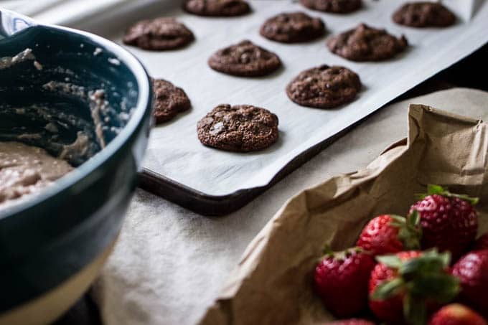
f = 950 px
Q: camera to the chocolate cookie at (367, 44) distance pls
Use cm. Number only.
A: 74.8
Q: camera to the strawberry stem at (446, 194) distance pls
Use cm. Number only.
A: 48.6
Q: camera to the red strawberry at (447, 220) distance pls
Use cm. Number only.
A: 47.8
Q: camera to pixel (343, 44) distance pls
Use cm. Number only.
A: 75.6
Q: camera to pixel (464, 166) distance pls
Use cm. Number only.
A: 53.5
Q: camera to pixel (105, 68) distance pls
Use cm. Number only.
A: 50.2
